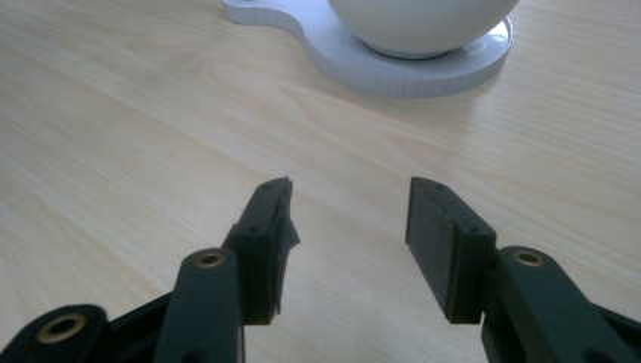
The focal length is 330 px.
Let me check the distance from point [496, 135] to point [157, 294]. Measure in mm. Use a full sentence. Point [157, 294] lies at a distance from point [496, 135] of about 208mm.
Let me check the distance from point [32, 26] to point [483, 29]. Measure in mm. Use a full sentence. Point [483, 29] lies at a distance from point [32, 26] of about 391mm.
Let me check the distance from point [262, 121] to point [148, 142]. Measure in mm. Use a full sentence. Point [148, 142] lies at a distance from point [262, 121] of about 73mm.
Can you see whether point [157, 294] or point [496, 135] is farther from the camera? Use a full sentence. Seen from the camera, of point [157, 294] and point [496, 135] the further one is point [496, 135].
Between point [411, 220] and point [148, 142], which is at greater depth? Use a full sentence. Between point [411, 220] and point [148, 142], the more distant from the lens is point [148, 142].
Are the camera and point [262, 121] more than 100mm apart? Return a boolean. True
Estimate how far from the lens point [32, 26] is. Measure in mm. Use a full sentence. In this image, the depth of point [32, 26] is roughly 310mm.
